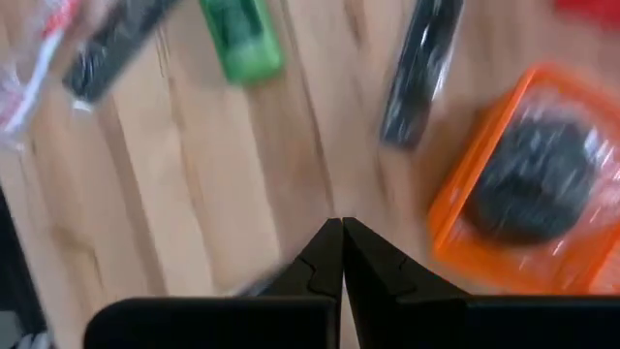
distance from camera to the spot at pixel (116, 290), in centimetres? A rough figure will do. Just the number. 23
How long would a straight line from the spot at pixel (149, 86) to the spot at pixel (51, 267) be, in centimetres? A rough figure will do. Just the number. 15
Work out how far the spot at pixel (149, 86) is from the camera's viewpoint. (Unit: centimetres) A rough figure will do. Just the number. 21
Is the camera more than 28 centimetres away from the spot at pixel (103, 29)? Yes or no? No.
